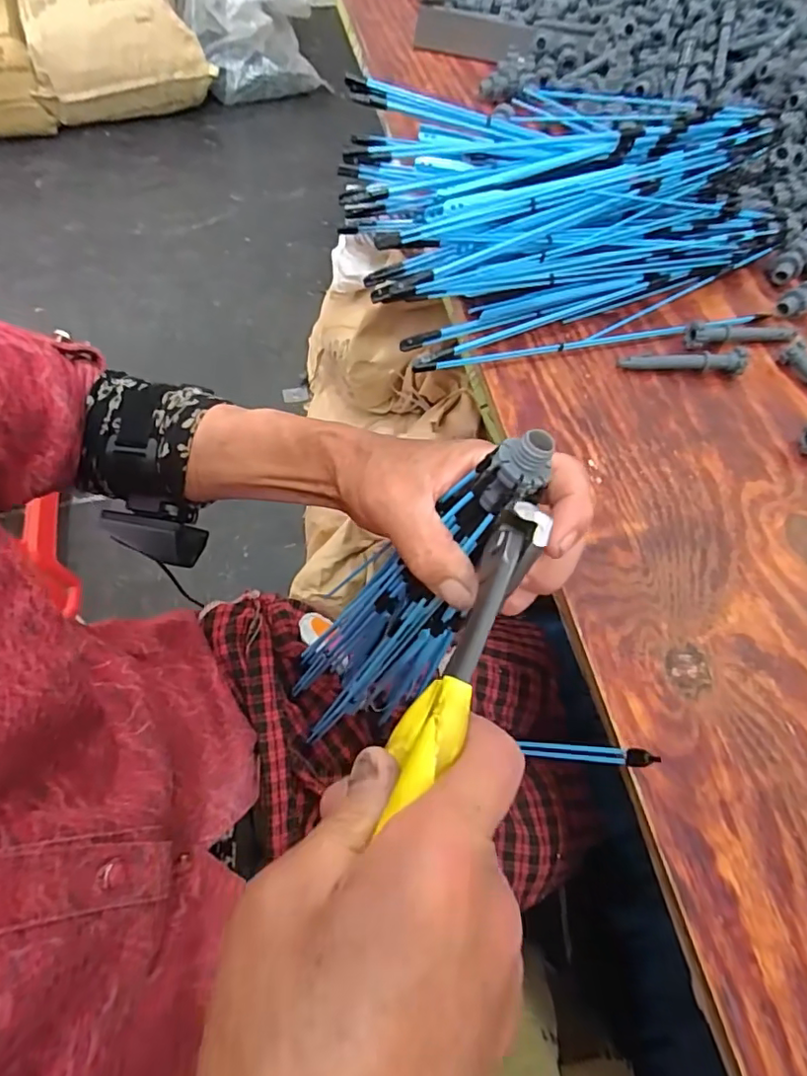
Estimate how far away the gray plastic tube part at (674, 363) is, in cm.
43.2
